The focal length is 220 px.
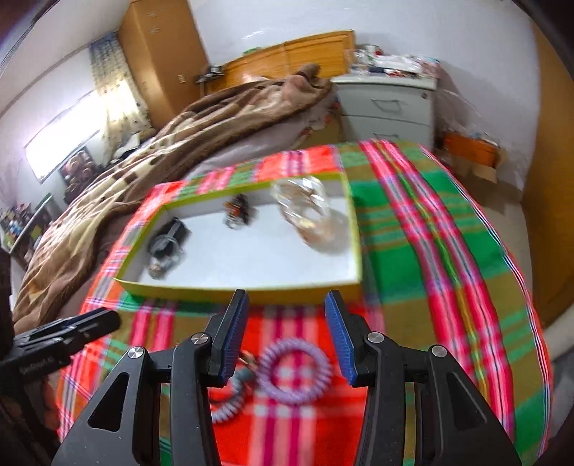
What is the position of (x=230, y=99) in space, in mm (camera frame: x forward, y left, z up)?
(1111, 335, 856)

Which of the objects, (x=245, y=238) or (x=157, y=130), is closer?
(x=245, y=238)

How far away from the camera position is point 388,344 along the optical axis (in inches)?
2.79

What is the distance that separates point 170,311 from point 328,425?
18.0cm

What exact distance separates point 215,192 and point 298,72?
80.0 centimetres

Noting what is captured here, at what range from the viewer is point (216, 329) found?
85mm

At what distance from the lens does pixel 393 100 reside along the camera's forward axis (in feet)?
1.968

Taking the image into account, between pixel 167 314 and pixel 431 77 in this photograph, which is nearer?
pixel 167 314

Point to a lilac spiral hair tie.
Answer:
[294,373]

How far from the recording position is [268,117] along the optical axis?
621mm

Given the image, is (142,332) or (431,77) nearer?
(142,332)

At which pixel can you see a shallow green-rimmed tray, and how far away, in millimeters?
[239, 260], 226 millimeters

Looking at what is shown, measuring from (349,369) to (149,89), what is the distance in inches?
97.07

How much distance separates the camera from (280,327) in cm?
16.6

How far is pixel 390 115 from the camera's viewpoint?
2.140 ft

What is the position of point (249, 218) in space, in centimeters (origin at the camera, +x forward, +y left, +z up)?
(27.0, 4.5, 2.8)

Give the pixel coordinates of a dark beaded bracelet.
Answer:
(237, 211)

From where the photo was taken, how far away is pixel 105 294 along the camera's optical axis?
24.0cm

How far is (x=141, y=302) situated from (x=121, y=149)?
7.891 ft

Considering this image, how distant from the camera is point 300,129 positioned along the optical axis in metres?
0.694
